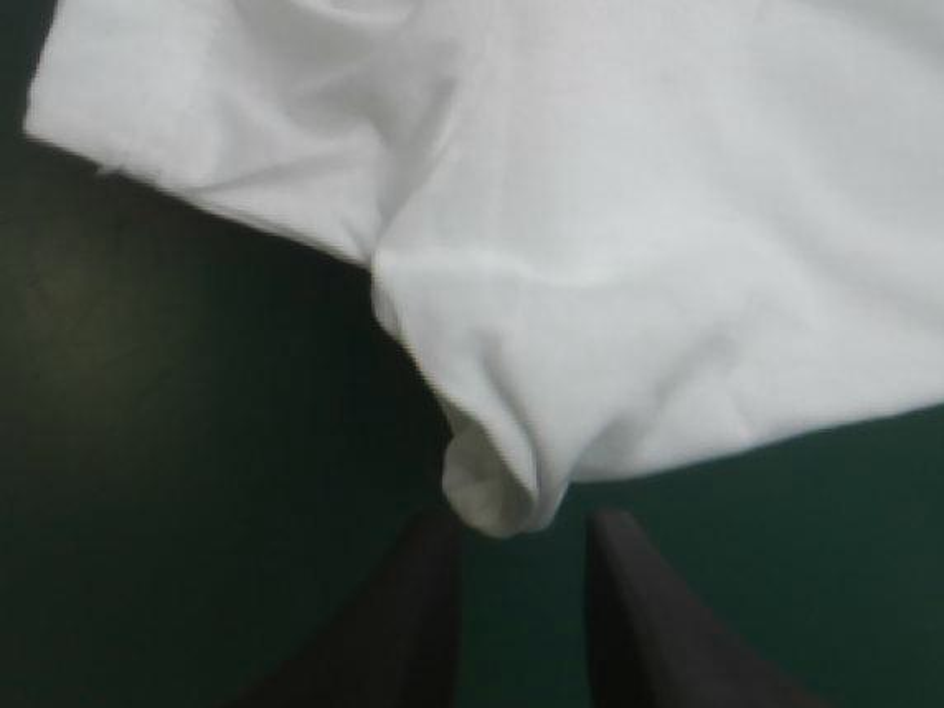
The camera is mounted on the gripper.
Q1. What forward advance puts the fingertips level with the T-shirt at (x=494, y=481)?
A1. 1.9 inches

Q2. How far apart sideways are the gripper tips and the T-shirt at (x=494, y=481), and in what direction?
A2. left 0.3 inches

